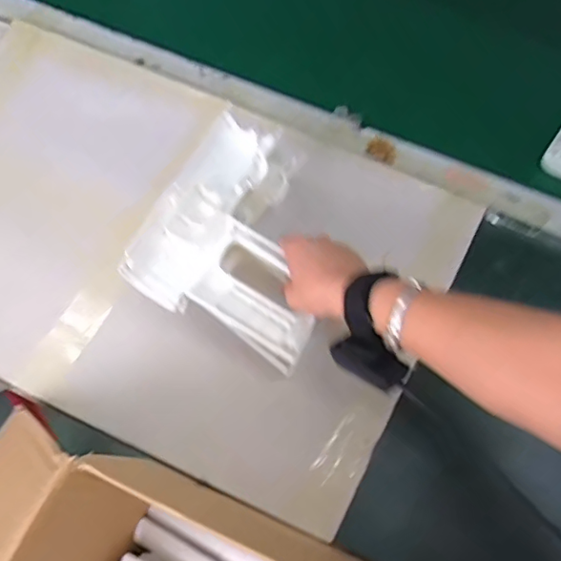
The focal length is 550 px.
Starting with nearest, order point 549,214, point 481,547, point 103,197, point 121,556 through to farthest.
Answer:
point 481,547 < point 121,556 < point 549,214 < point 103,197

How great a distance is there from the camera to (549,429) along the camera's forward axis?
33.8 cm

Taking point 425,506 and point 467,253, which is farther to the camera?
point 467,253

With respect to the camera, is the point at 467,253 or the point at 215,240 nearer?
the point at 215,240

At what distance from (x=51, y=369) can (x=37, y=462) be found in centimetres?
17.8

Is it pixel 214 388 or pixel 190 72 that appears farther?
pixel 190 72

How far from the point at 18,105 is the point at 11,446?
17.53 inches

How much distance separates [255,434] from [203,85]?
1.426 ft

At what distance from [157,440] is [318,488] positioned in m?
0.171

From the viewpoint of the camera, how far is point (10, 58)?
77.8 cm

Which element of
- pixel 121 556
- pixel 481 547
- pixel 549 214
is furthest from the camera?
pixel 549 214

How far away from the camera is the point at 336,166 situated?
631mm

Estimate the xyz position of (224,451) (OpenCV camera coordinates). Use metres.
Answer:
(-0.057, 0.178, 0.549)

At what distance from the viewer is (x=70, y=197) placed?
2.378 ft

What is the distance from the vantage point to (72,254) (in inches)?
27.27

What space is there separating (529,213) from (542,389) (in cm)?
35.8

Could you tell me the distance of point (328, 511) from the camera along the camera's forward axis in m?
0.518

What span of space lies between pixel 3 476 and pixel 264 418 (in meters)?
0.242

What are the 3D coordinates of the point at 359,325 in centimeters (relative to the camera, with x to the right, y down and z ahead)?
(6.7, 4.0, 45.6)

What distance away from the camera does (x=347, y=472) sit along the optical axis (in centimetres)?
52.8

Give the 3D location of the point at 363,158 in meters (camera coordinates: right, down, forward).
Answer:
(0.098, -0.134, 0.669)

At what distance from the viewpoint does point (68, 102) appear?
757 mm

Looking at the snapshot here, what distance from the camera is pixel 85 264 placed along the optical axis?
684mm
